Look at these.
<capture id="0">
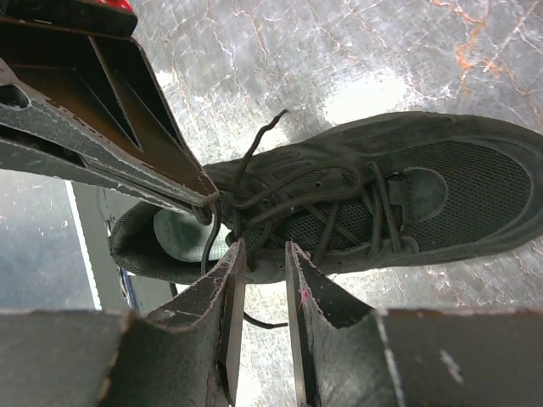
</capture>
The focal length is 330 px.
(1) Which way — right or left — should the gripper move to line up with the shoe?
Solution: right
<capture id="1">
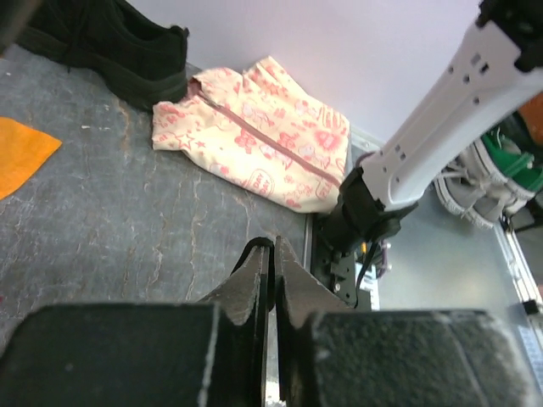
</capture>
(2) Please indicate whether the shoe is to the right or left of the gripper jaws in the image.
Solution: left
